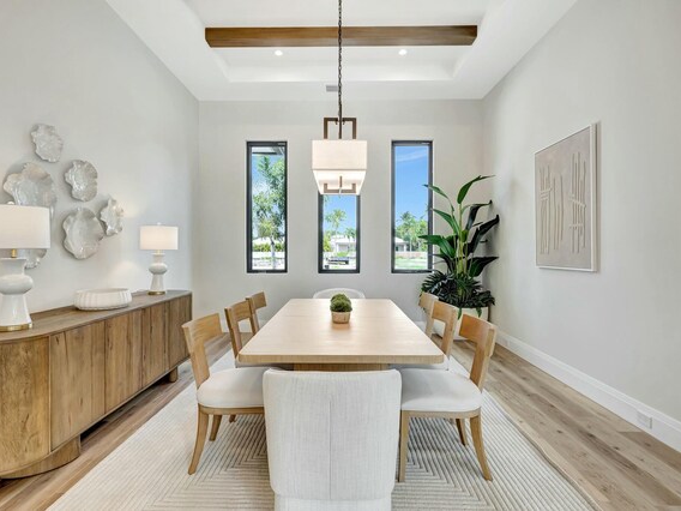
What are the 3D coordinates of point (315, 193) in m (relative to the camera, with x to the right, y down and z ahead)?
(-0.35, -0.87, 5.11)

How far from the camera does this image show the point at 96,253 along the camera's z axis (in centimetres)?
295

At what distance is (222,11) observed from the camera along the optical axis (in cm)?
353

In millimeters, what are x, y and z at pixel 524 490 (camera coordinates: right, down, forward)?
(897, 1143, 1771)

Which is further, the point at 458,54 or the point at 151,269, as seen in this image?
the point at 458,54

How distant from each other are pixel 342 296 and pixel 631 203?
2.08m

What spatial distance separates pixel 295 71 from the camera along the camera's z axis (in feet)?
14.8

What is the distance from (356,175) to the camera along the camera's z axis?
2602mm

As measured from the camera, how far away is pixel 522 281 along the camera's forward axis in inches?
156

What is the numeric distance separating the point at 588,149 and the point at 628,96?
443 mm

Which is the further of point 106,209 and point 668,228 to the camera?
point 106,209

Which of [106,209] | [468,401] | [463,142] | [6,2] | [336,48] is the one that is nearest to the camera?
[468,401]

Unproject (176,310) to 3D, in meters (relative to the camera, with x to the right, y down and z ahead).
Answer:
(-1.46, 0.49, 3.23)

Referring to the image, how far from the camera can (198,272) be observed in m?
5.10

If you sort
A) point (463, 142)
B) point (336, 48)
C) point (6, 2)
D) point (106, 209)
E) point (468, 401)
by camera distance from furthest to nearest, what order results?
point (463, 142), point (336, 48), point (106, 209), point (6, 2), point (468, 401)

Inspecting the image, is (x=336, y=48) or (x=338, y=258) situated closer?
(x=336, y=48)

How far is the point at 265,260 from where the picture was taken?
5215mm

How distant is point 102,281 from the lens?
3021mm

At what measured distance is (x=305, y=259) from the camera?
5.15 m

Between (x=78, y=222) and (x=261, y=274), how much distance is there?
2623 mm

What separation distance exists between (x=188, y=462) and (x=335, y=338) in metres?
1.11

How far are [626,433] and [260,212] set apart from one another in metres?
4.50

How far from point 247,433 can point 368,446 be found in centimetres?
140
